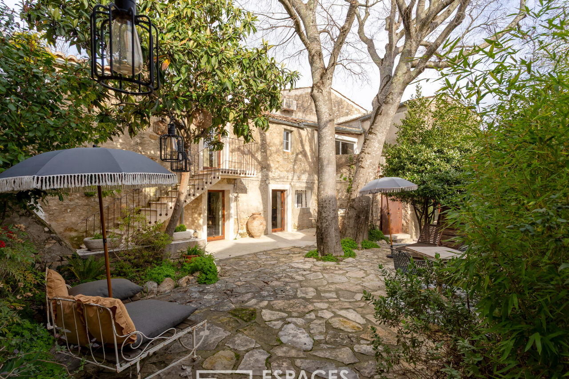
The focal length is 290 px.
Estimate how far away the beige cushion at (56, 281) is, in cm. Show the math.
Edges: (50, 269), (50, 298)
Physical span ≈ 27.5 cm
Apparent span = 298 - 269 = 29 px
Depth = focal length * physical span / apparent span = 290 * 27.5 / 29 = 275.0 cm
